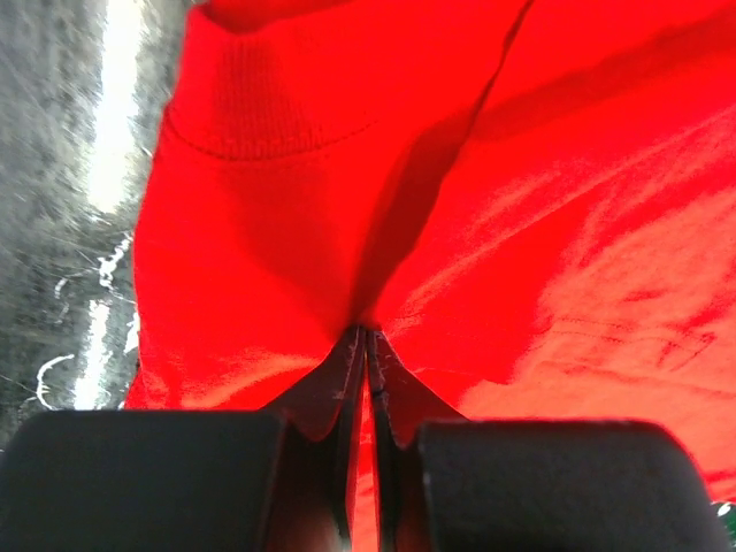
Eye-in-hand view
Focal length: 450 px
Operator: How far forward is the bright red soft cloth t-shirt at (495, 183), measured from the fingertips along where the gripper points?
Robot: Around 1.5cm
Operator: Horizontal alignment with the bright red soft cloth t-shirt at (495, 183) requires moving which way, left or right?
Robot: Right
